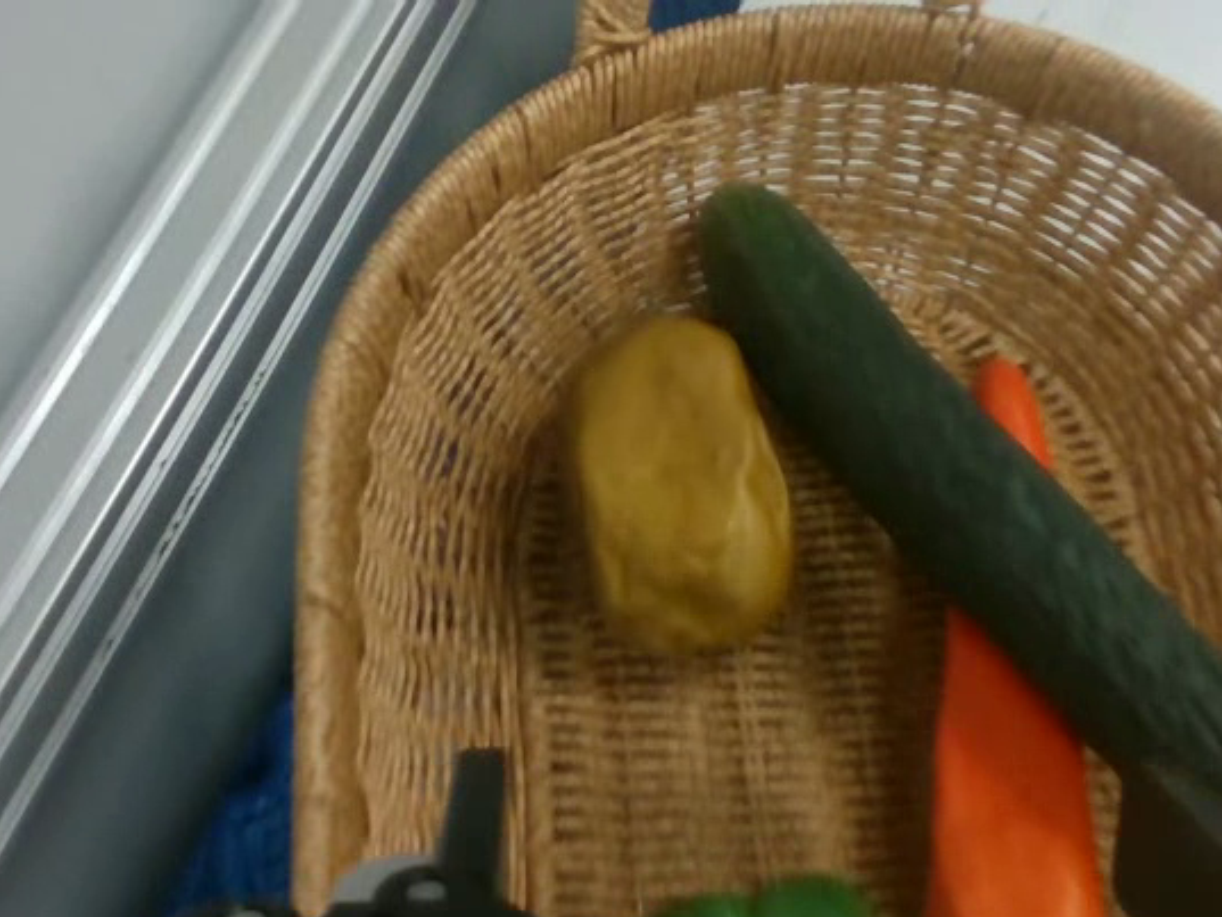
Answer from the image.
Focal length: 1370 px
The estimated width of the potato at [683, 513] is 5.1 cm.
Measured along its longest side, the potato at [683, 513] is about 8.8 cm.
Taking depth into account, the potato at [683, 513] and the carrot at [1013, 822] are 10.5 cm apart.
